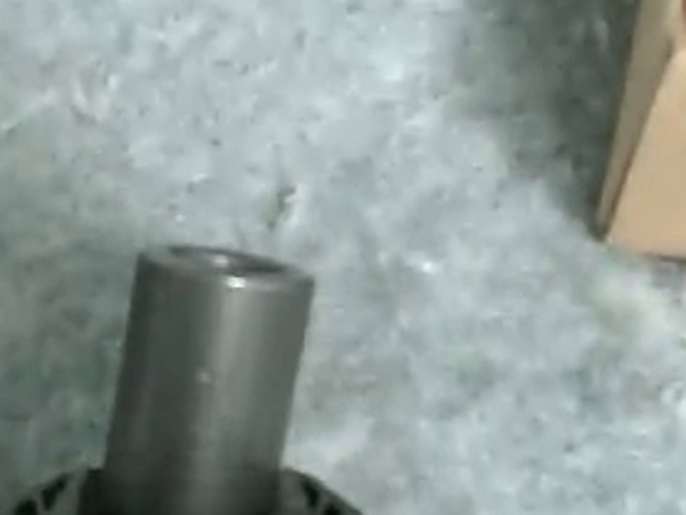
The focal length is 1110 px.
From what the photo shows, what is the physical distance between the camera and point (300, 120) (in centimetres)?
19.2

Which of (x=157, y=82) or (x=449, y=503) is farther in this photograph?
(x=157, y=82)

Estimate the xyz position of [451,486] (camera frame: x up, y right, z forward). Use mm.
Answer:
(-33, 16, 163)

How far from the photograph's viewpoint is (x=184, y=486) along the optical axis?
11.9cm

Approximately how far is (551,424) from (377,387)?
0.084ft

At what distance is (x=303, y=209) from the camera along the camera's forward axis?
7.26 inches

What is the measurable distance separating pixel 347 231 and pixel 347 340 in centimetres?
1.9

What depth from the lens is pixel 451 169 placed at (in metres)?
0.185

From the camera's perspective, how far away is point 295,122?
0.192 m

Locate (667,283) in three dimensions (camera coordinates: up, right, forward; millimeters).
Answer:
(-4, 48, 174)

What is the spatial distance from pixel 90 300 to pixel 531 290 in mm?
71

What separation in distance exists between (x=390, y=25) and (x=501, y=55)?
0.79 inches

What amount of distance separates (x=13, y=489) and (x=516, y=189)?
0.304 feet

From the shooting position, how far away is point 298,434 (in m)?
0.168

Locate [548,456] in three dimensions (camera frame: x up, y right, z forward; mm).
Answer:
(-29, 29, 163)

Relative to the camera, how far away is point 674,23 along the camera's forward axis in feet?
0.440

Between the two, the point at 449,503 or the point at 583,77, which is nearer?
the point at 449,503

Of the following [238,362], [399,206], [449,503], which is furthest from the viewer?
[399,206]

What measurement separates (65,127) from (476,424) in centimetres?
8.9

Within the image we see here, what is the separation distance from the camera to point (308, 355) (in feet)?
0.569

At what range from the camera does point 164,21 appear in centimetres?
20.4

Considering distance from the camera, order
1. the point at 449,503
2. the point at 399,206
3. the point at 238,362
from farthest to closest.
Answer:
the point at 399,206, the point at 449,503, the point at 238,362

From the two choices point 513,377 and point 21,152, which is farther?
point 21,152
